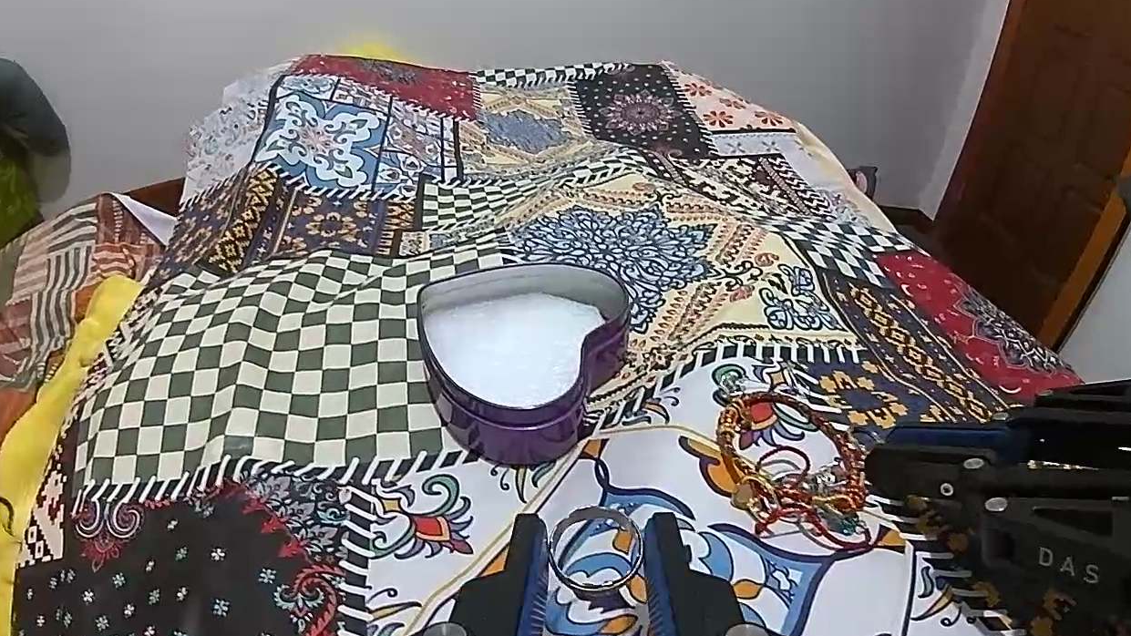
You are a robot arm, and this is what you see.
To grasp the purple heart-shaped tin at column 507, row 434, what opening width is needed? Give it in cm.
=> 8.7 centimeters
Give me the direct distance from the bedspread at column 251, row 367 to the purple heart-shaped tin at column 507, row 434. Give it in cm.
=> 14.1 centimeters
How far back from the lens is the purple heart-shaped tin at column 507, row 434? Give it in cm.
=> 21.8 centimeters
